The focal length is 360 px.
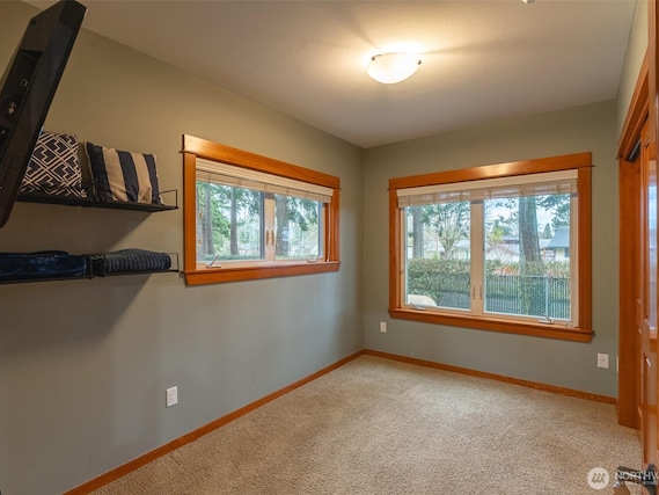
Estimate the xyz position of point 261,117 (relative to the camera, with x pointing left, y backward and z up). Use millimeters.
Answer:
(567, -2977, 1073)

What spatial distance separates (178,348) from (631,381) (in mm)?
3166

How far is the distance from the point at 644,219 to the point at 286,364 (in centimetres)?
280

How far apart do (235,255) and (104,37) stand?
5.26ft

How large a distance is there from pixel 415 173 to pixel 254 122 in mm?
1870

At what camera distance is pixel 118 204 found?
1883 millimetres

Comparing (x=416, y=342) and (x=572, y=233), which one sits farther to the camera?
(x=416, y=342)

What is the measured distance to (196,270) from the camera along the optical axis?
2464 millimetres

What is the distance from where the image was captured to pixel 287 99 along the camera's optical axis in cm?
288

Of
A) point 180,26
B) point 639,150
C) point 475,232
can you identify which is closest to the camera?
point 180,26

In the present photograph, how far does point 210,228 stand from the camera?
8.82 ft

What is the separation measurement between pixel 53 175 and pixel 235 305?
58.3 inches

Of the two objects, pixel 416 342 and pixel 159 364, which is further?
pixel 416 342

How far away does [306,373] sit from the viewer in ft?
11.3

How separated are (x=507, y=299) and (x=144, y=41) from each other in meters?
3.57

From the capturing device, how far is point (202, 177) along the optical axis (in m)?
2.56

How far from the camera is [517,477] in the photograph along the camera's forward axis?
81.1 inches

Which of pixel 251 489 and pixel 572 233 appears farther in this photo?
pixel 572 233

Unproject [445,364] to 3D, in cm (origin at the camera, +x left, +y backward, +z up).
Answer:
(-120, -377, -122)

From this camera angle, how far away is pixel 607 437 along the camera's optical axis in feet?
8.10

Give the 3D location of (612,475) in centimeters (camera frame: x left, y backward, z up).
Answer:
(-158, -204, -128)

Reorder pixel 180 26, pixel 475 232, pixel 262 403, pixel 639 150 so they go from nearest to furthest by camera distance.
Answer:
pixel 180 26 < pixel 639 150 < pixel 262 403 < pixel 475 232

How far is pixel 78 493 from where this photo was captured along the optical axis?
73.9 inches
